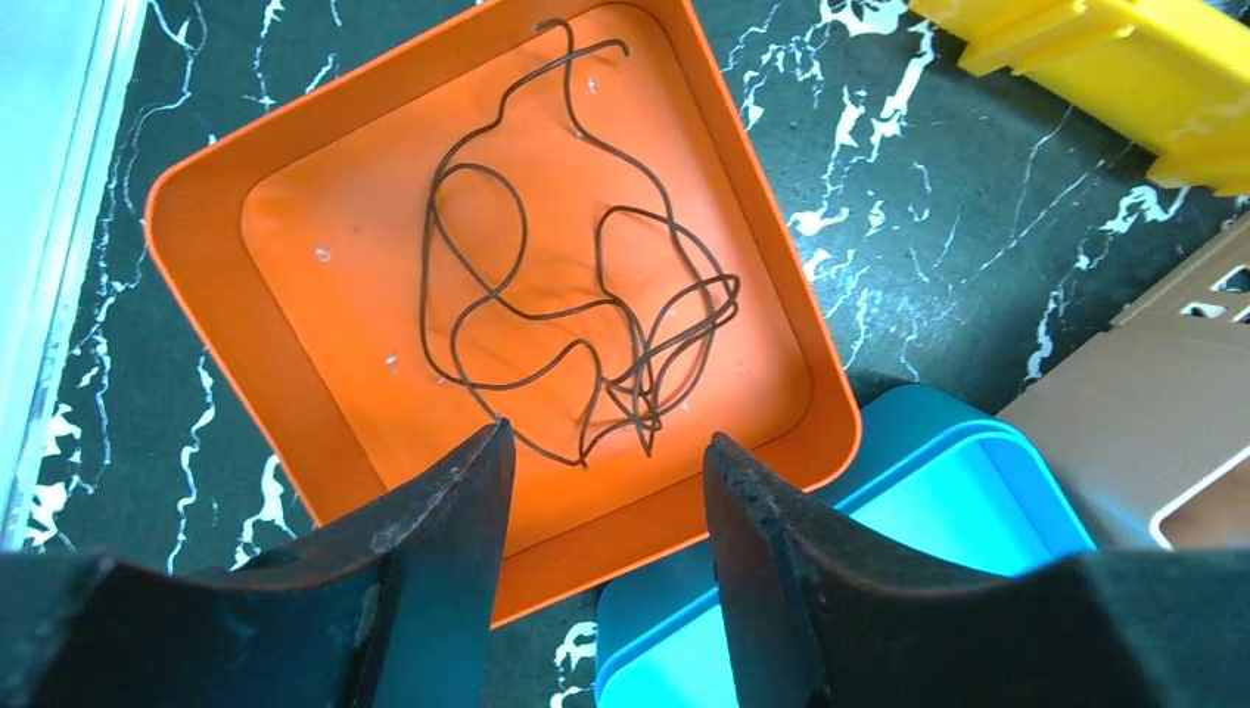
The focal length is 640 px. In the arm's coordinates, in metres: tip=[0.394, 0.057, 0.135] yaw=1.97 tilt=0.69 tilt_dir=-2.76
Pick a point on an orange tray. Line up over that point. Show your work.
Orange tray: pixel (288, 210)
Spot straight below the gripper: (602, 352)
Offset right in the picture ~ -0.123 m
Offset up in the picture ~ 0.056 m
Picture right, in the arm's axes = (cos(yaw), sin(yaw)) = (cos(1.97), sin(1.97)) = (-0.389, 0.921)
Picture up, in the arm's axes = (-sin(yaw), cos(yaw)) = (-0.921, -0.389)
Move = offset right * picture right + offset up * picture up = -0.123 * (-0.389, 0.921) + 0.056 * (-0.921, -0.389) = (-0.004, -0.135) m
Target = tip + move = (0.394, 0.057) + (-0.004, -0.135) = (0.390, -0.078) m
Length of the move = sqrt((-0.004)**2 + (-0.135)**2) = 0.135 m
Lined up to begin with (within 0.02 m)? 0.135 >= 0.02, so no
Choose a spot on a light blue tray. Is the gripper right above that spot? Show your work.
Light blue tray: pixel (948, 486)
Spot straight below the gripper: (602, 352)
Offset right in the picture ~ 0.150 m
Offset up in the picture ~ -0.060 m
Picture right, in the arm's axes = (cos(yaw), sin(yaw)) = (cos(1.97), sin(1.97)) = (-0.389, 0.921)
Picture up, in the arm's axes = (-sin(yaw), cos(yaw)) = (-0.921, -0.389)
Move = offset right * picture right + offset up * picture up = 0.150 * (-0.389, 0.921) + (-0.060) * (-0.921, -0.389) = (-0.003, 0.161) m
Target = tip + move = (0.394, 0.057) + (-0.003, 0.161) = (0.391, 0.218) m
Length of the move = sqrt((-0.003)**2 + 0.161**2) = 0.161 m
Lined up (within 0.02 m)? 0.161 >= 0.02, so no
